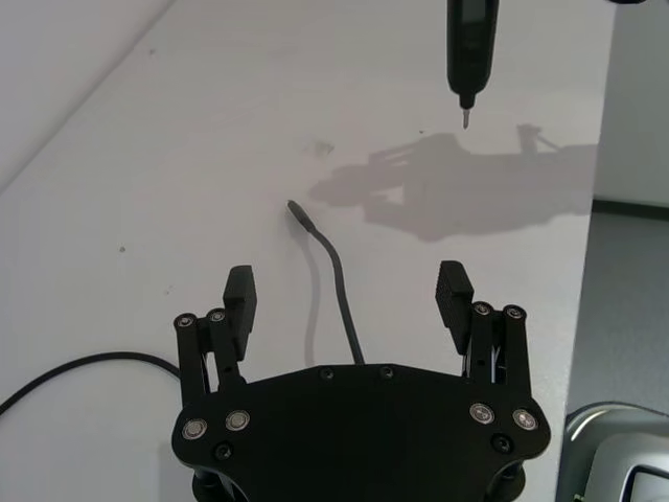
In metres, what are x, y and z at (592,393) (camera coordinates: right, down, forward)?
(0.542, 0.295, 0.853)

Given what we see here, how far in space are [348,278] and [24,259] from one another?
0.918 feet

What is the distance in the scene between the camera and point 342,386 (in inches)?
4.29

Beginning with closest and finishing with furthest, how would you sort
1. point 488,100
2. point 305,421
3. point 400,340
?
point 305,421, point 400,340, point 488,100

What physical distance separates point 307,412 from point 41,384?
0.921ft

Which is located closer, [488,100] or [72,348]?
[72,348]

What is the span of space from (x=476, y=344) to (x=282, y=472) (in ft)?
0.251

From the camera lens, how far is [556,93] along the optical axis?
0.410 m

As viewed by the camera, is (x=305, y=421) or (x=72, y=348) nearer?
(x=305, y=421)

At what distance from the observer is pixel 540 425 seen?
0.100 meters

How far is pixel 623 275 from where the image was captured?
1.014 meters

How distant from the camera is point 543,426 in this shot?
99mm

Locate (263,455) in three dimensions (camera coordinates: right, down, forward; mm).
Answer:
(-16, 46, 93)

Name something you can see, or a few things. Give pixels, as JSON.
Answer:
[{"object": "cable", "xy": [340, 281]}]

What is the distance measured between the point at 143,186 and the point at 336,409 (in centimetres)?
35.2

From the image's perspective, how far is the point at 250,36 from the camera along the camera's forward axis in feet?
1.753

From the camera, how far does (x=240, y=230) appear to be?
34.7cm

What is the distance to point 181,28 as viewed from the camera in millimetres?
557
